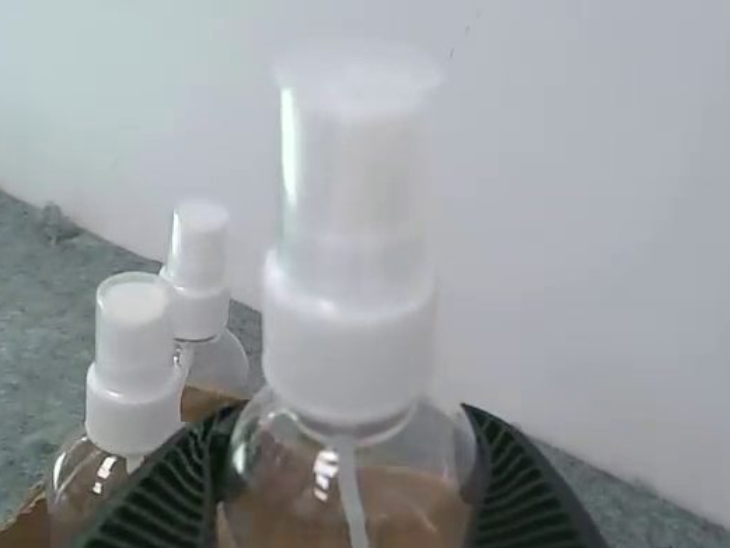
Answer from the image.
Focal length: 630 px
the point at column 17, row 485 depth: 27.3 centimeters.
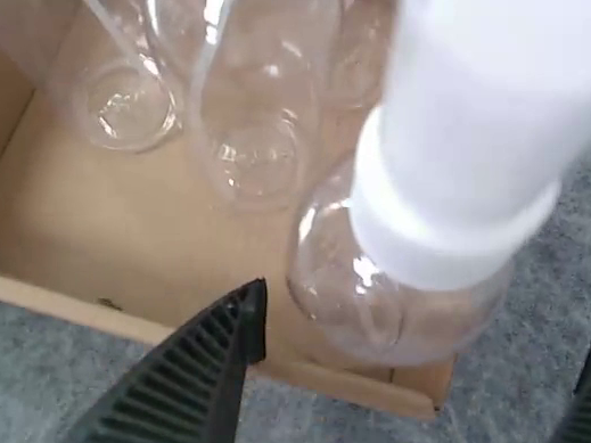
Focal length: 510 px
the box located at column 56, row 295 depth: 12.0 centimeters.
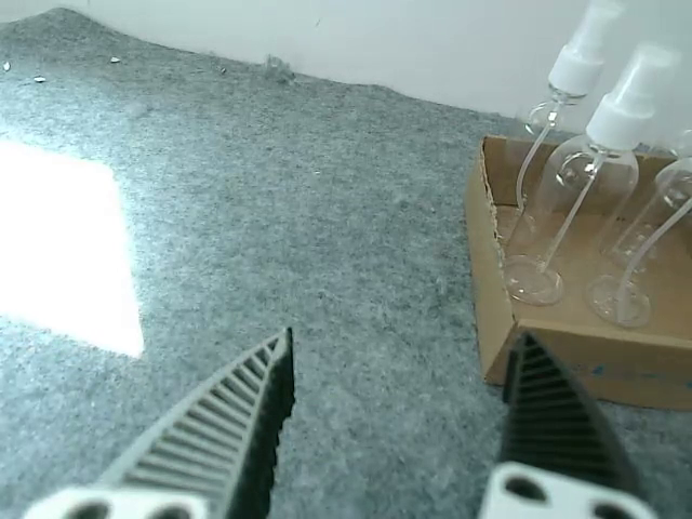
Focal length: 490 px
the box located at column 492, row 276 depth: 25.5 centimeters.
